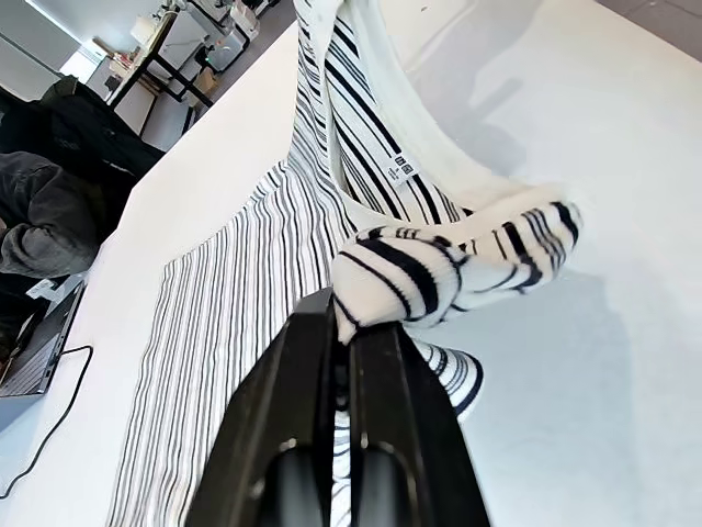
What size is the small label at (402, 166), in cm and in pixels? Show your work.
Real size: about 1.5 cm
Endpoints: (388, 176), (412, 160)
Size in the image = sqrt((412 - 388)^2 + (176 - 160)^2) = 29 px
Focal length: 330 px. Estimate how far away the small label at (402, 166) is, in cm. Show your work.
Distance = focal length * real size / size in the image = 330 * 1.5 / 29 = 17.1 cm
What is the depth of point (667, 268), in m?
0.147
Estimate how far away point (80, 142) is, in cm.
100.1
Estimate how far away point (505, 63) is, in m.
0.269
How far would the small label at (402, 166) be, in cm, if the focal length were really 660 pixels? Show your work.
Distance = focal length * real size / size in the image = 660 * 1.5 / 29 = 34.1 cm
